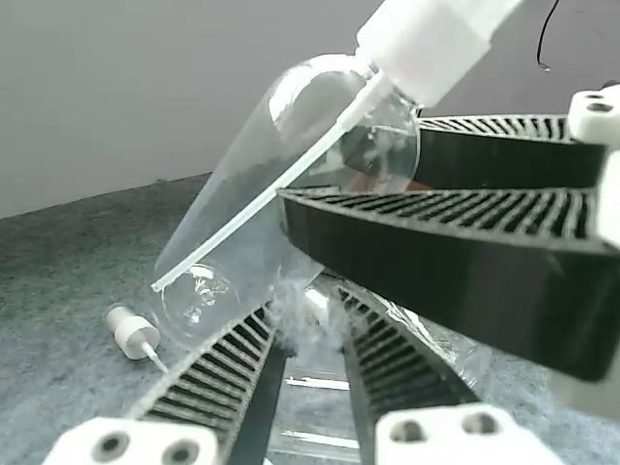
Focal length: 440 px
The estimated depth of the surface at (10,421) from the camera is 234mm.
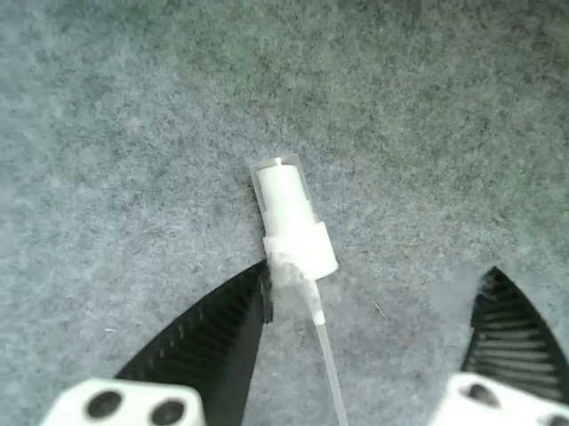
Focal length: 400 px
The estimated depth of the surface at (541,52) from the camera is 152mm.
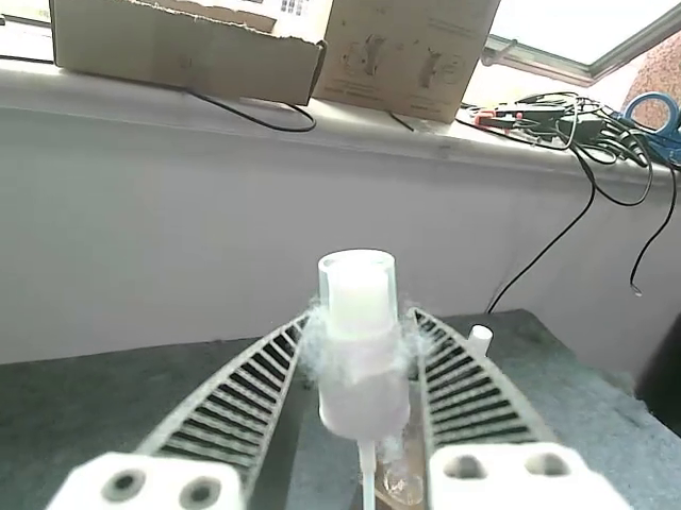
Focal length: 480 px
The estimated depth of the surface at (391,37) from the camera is 492mm.
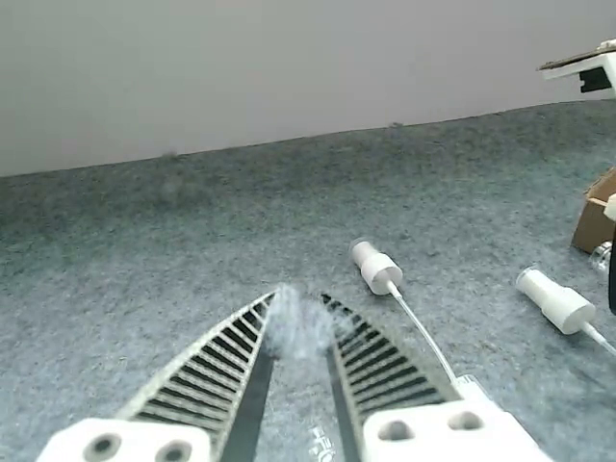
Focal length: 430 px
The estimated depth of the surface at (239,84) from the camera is 430mm.
